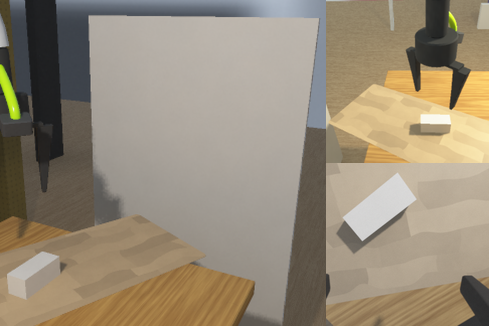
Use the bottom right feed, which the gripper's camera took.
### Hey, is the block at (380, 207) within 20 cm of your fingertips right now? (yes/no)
yes

